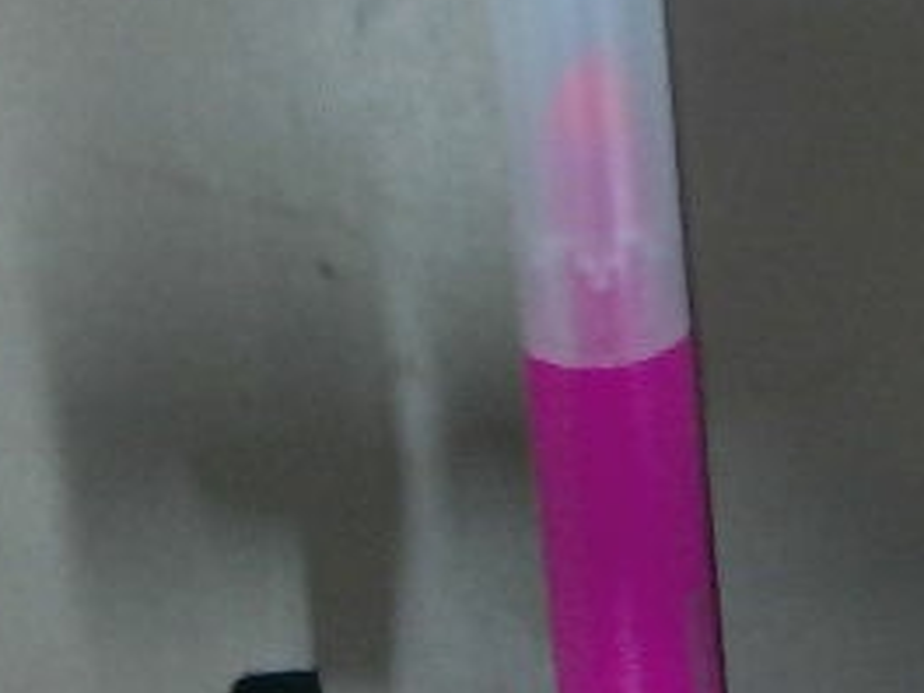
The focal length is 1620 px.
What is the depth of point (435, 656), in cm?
16.3
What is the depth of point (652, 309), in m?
0.150
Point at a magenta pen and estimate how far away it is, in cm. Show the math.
Location: (617, 425)
Opposite edges: (537, 462), (701, 447)
Size in pixels = √((701 − 537)² + (462 − 447)²) = 165 px
Actual size ≈ 1.6 cm
Distance = focal length × actual size / size in pixels = 1620 × 1.6 / 165 = 15.7 cm
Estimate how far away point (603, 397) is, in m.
0.150
